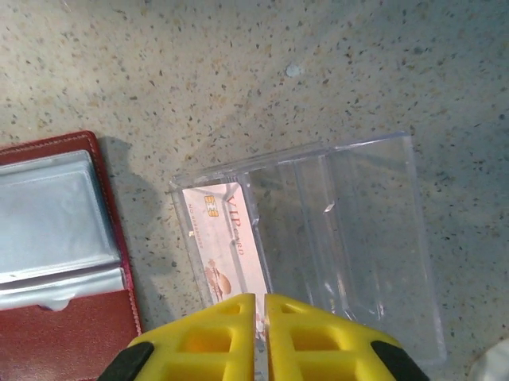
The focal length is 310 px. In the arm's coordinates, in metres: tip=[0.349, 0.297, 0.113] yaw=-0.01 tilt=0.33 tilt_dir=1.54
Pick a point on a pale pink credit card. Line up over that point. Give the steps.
Pale pink credit card: at (219, 230)
Where the gripper would land: (259, 252)
Offset right in the picture ≈ -0.020 m
Offset up in the picture ≈ 0.006 m
Picture right, in the arm's axes = (cos(yaw), sin(yaw)) = (cos(-0.01), sin(-0.01)) = (1.000, -0.010)
Picture up, in the arm's axes = (-sin(yaw), cos(yaw)) = (0.010, 1.000)
Move = offset right * picture right + offset up * picture up = -0.020 * (1.000, -0.010) + 0.006 * (0.010, 1.000) = (-0.020, 0.006) m
Target = tip + move = (0.349, 0.297) + (-0.020, 0.006) = (0.329, 0.303) m
Length of the move = sqrt((-0.020)^2 + 0.006^2) = 0.021 m
Lined up to begin with (within 0.02 m)? 0.021 >= 0.02, so no
